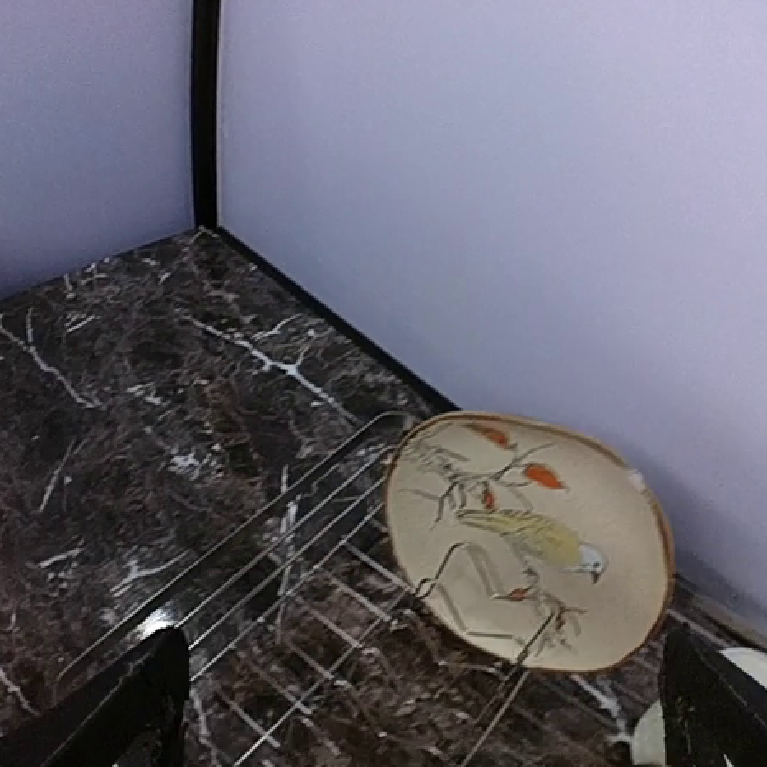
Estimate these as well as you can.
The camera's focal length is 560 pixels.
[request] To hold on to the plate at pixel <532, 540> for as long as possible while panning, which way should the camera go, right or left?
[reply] right
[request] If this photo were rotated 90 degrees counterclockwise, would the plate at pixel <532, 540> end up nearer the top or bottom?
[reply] top
